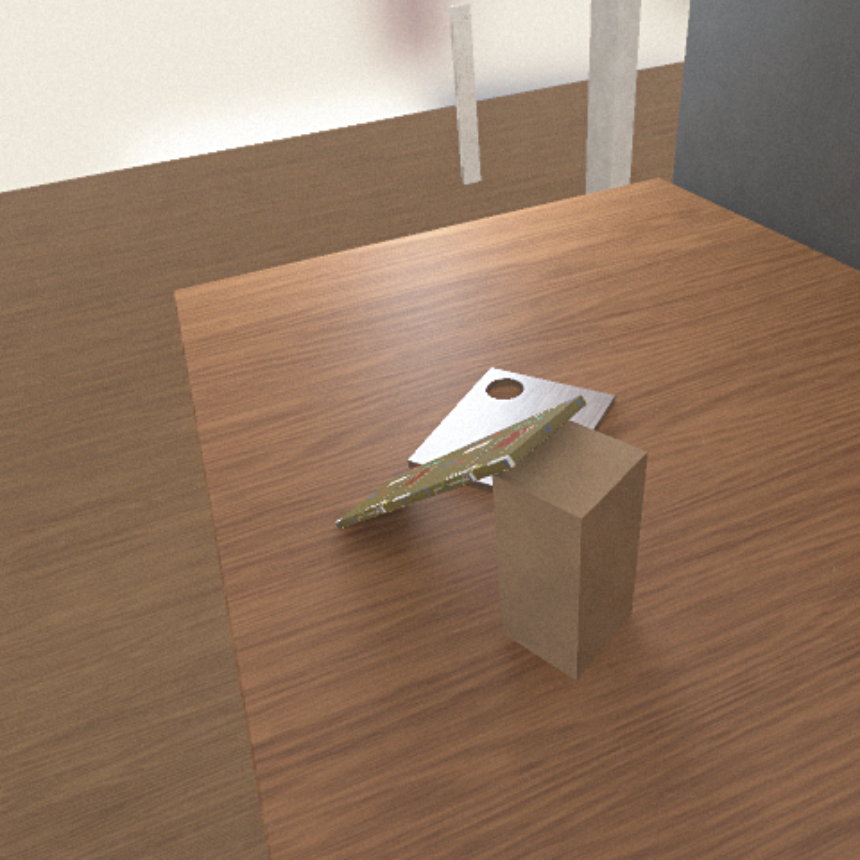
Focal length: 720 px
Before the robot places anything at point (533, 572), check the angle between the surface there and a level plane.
Approx. 90 deg.
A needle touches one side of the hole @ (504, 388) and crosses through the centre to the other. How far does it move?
Approx. 0.036 metres.
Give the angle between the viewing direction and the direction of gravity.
Approx. 53 deg.
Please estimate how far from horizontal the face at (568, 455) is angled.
Approx. 0 deg.
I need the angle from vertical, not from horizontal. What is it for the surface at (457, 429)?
Approx. 90 deg.
